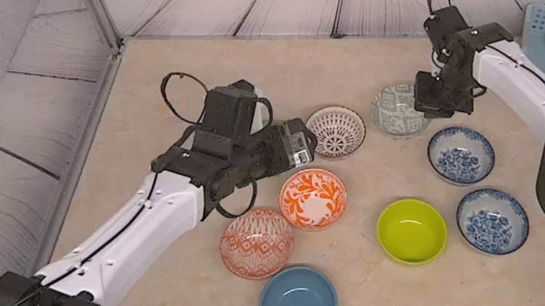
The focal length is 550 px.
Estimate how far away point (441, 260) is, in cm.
86.8
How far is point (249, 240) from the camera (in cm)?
91.4
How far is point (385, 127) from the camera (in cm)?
104.2
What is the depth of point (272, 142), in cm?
77.2
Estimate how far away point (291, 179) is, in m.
0.94
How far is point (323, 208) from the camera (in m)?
0.95
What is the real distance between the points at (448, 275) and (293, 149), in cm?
34.3
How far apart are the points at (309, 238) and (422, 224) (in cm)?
19.3
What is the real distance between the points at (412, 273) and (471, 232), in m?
0.12
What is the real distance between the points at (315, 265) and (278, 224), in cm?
9.0
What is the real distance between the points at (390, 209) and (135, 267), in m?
0.49
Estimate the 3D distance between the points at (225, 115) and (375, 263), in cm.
40.7
